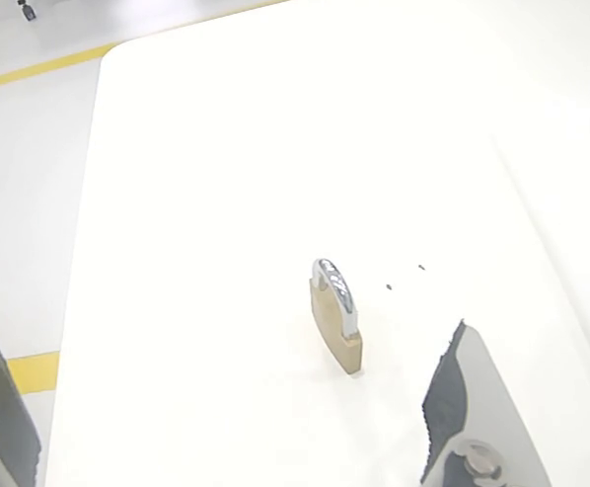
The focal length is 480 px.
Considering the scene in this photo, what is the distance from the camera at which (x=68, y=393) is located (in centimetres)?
25.0

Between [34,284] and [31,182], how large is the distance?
462mm

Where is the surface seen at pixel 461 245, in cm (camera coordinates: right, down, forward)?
(9.7, 0.2, 29.4)

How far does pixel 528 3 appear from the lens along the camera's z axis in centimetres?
45.3

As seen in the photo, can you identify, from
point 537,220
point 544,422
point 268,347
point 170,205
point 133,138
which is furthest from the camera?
point 133,138

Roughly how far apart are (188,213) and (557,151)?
0.24 m

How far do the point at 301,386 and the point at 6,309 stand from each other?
3.971 ft

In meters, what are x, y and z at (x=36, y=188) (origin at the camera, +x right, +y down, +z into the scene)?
(-0.844, -0.190, 1.480)

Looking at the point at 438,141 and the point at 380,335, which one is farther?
the point at 438,141

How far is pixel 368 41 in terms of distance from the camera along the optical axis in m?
0.44

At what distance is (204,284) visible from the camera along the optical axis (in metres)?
0.29

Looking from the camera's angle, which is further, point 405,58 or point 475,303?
point 405,58

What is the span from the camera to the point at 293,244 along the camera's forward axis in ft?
1.00

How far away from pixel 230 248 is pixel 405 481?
170 millimetres

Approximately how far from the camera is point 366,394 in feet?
0.79

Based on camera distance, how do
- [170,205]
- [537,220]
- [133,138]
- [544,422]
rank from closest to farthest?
[544,422]
[537,220]
[170,205]
[133,138]

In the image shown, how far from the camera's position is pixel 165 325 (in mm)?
274

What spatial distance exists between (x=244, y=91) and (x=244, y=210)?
13.9 cm

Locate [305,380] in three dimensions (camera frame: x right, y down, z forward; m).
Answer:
(0.006, 0.072, 0.246)

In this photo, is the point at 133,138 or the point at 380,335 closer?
the point at 380,335

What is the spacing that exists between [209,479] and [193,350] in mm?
73

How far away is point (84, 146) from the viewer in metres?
1.58

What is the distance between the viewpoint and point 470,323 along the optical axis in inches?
10.27
